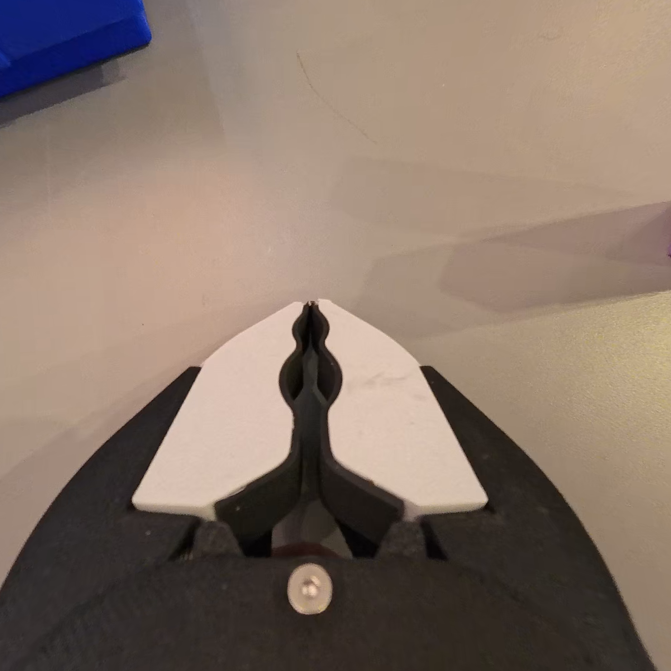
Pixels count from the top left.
How far off is the table at pixel x=395, y=89 from the spot at pixel x=282, y=313? A rough figure will do. Reply in plain English.
Around 122 millimeters.
Of the two, the spot at pixel x=421, y=311 and the spot at pixel x=116, y=120, which is closest to the camera? Reply in plain English.
The spot at pixel x=421, y=311 is nearer the lens.
Out of the spot at pixel x=282, y=313 and the table at pixel x=395, y=89, which one is the farther away? Reply in plain English.
the table at pixel x=395, y=89
Need depth of the spot at pixel x=573, y=109 from the camera. A rough figure will do. Reply in plain English.
Its depth is about 158 millimeters.
Find the depth of the spot at pixel x=644, y=309. A rough figure will do. Reply in plain English.
Roughly 142 millimeters.
